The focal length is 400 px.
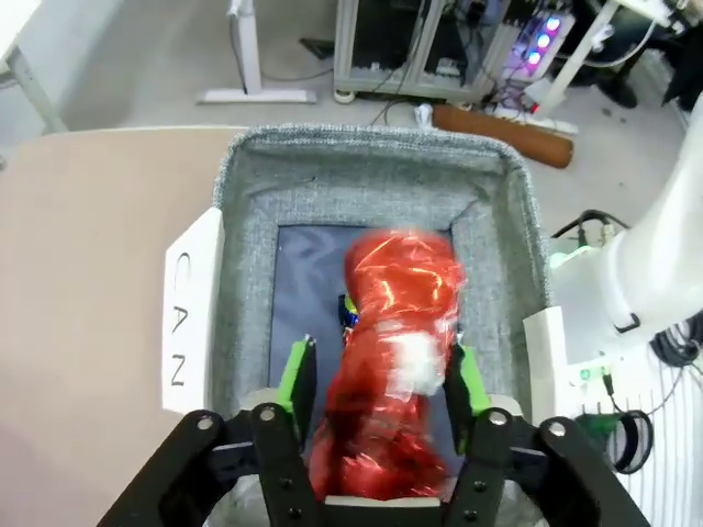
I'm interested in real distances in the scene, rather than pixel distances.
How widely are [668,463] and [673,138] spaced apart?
239.9cm

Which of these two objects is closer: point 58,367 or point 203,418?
point 203,418

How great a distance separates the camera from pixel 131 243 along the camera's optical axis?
34.0 cm

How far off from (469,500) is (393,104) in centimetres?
171.5

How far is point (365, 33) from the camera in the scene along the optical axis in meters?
1.36

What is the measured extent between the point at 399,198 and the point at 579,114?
197.1 cm

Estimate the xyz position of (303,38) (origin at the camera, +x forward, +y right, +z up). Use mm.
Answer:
(1687, -275, 1207)

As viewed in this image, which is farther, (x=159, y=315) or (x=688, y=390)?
(x=688, y=390)

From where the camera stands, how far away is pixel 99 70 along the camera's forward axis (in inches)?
60.96

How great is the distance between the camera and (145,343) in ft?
1.02

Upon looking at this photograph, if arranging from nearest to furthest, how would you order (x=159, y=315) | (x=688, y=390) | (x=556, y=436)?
1. (x=556, y=436)
2. (x=159, y=315)
3. (x=688, y=390)

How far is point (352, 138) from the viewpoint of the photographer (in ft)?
0.90

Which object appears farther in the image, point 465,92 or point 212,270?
point 465,92

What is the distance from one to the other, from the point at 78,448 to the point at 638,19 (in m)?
2.01

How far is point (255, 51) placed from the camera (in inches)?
50.90

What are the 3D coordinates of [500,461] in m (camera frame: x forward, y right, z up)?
(0.089, 0.036, -0.045)

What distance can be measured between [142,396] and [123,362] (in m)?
0.04

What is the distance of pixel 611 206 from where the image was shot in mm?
1515

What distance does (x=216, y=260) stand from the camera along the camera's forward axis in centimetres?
23.7

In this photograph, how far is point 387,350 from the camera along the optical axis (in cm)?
15.2

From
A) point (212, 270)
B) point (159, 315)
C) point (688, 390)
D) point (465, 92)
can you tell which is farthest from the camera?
point (465, 92)

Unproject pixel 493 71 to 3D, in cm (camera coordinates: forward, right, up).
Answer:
(139.8, 54.8, 86.5)
